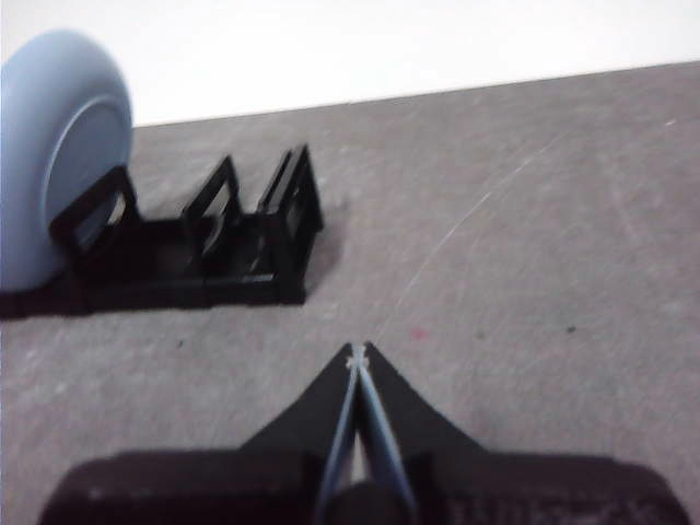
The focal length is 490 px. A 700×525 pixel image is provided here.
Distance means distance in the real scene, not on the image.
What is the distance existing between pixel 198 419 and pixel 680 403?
0.827 ft

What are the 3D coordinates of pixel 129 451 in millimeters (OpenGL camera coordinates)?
(-122, -101, -264)

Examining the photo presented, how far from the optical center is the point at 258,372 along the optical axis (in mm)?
301

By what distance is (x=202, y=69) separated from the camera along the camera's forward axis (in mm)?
750

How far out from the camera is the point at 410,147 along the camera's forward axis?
0.571 m

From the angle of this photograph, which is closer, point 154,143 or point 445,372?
point 445,372

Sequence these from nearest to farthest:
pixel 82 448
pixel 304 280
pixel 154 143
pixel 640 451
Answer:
pixel 640 451, pixel 82 448, pixel 304 280, pixel 154 143

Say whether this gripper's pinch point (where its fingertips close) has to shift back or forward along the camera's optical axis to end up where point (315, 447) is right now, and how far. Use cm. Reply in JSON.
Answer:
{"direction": "back", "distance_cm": 5.5}

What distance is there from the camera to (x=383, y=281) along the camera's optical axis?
1.186ft

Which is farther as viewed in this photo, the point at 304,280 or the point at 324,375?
the point at 304,280

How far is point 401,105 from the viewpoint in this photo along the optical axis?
27.79 inches

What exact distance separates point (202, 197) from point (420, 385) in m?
0.202

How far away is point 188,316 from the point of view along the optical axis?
1.171 ft

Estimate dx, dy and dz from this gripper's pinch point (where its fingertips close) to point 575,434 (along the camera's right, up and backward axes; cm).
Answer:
(10.5, -5.8, -10.5)

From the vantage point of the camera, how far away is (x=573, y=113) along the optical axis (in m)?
0.587

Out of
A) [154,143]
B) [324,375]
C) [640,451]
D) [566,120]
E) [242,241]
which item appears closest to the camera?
[324,375]

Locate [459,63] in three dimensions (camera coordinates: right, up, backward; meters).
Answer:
(0.148, 0.289, -0.726)

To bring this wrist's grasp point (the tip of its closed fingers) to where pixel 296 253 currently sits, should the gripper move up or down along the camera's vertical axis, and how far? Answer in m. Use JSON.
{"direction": "up", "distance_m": 0.032}

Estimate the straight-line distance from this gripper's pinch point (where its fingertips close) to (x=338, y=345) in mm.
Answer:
181

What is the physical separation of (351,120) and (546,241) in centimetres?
38.5

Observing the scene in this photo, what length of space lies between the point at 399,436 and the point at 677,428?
21.6 centimetres

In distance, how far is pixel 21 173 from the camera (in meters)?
0.292

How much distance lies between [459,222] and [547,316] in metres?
0.131

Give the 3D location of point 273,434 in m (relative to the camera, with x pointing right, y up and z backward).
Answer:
(-0.014, -0.029, -0.084)

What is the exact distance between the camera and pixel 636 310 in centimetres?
30.3

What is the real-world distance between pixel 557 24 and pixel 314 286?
565 mm
